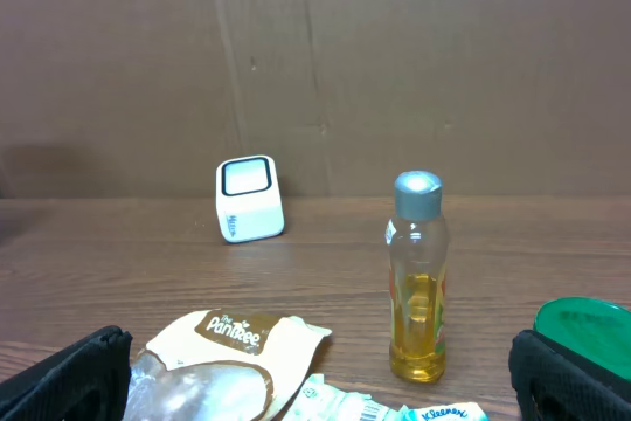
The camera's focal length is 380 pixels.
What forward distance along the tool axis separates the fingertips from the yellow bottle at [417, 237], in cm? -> 15.0 centimetres
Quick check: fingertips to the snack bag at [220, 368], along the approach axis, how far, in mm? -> 151 millimetres
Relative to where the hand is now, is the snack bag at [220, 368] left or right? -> Left
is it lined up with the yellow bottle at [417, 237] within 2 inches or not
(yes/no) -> No
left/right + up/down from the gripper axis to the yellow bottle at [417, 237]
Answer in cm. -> 5.8 centimetres right, then 5.1 centimetres down
